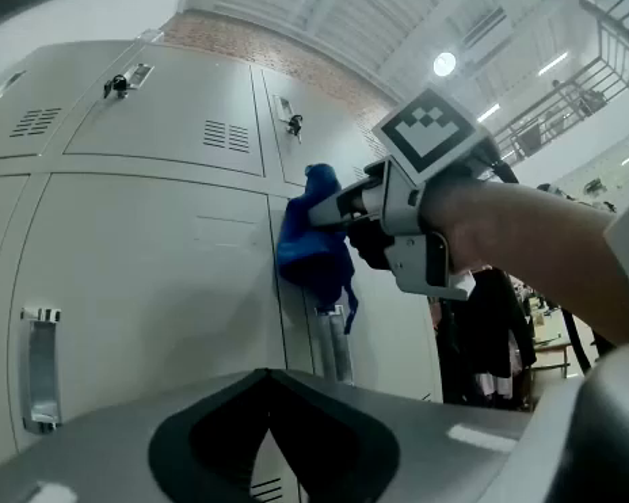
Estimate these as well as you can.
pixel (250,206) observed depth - 23cm
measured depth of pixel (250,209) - 23cm
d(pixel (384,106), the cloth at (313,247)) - 424cm
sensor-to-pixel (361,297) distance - 28cm
